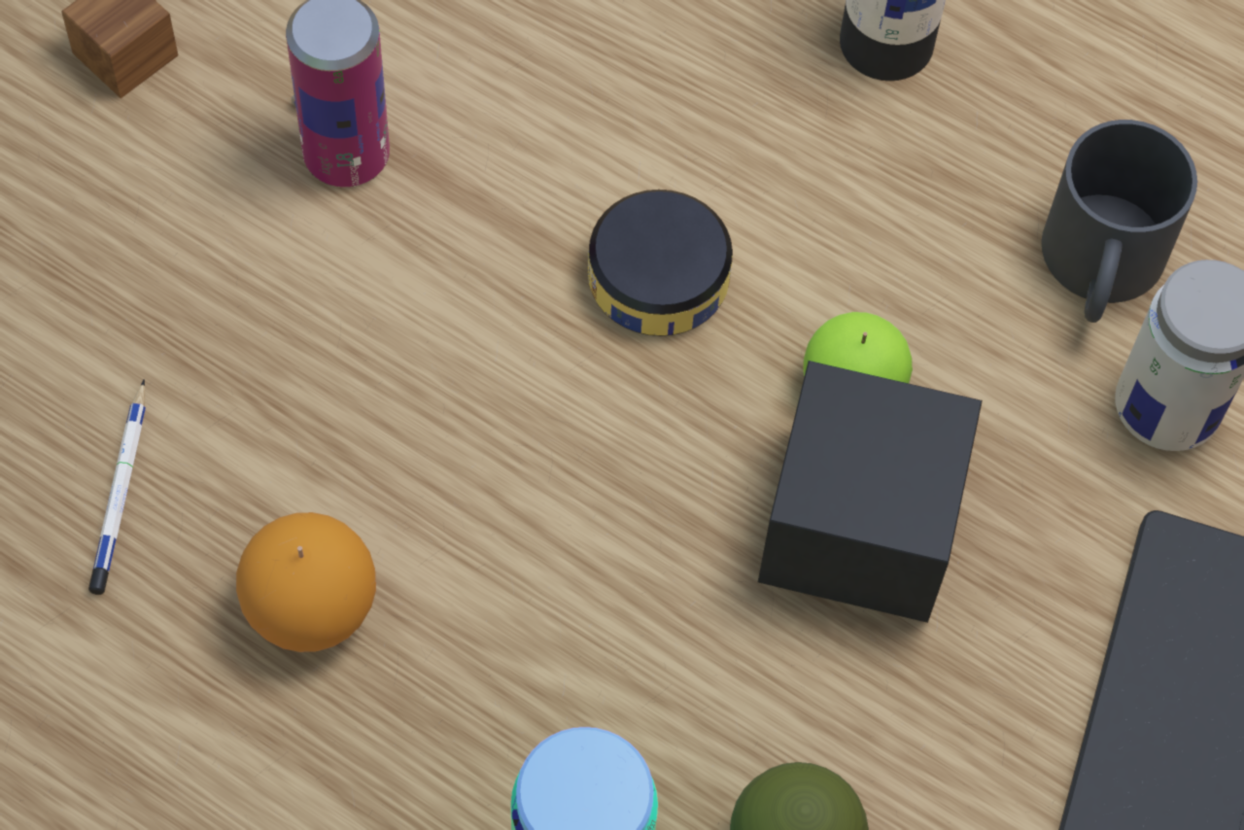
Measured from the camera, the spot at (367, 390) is 1.56m away.
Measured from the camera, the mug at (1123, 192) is 1.63m away.
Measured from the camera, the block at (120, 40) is 1.61m away.
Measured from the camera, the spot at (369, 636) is 1.49m away.
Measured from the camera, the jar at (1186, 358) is 1.47m away.
